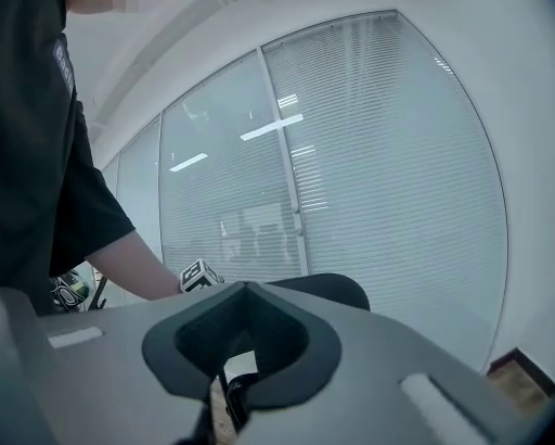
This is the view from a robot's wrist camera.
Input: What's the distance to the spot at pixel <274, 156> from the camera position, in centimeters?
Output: 85.8
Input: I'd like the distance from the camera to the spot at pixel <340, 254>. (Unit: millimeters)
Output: 750
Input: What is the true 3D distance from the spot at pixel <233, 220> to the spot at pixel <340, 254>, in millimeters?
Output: 612
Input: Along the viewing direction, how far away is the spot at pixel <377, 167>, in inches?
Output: 27.0
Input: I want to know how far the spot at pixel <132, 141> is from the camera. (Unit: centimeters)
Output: 149.0
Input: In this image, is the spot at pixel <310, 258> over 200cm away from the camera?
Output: No
